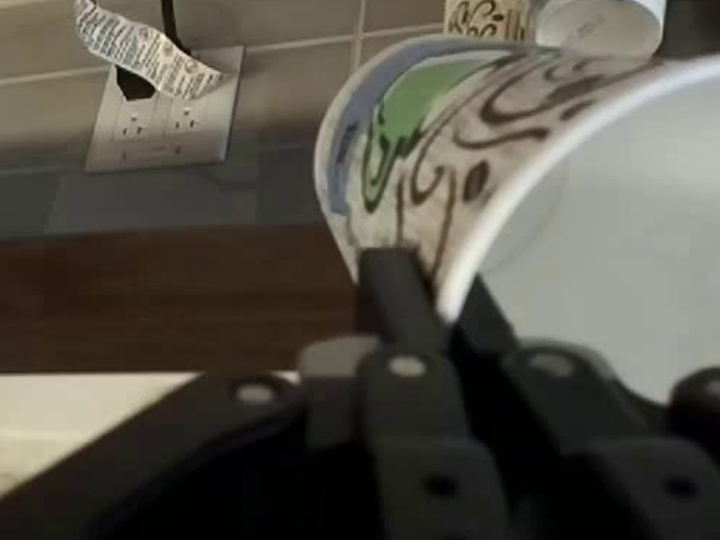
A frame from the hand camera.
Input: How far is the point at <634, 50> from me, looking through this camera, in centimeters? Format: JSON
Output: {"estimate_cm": 55.7}
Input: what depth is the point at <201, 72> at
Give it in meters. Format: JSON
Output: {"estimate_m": 0.821}
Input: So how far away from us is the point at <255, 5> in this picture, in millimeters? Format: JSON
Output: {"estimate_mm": 893}
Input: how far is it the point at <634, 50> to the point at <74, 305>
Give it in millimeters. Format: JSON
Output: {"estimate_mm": 329}
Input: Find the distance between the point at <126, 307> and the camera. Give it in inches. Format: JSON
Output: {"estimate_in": 13.9}
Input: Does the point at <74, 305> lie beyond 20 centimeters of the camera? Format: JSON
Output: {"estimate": true}
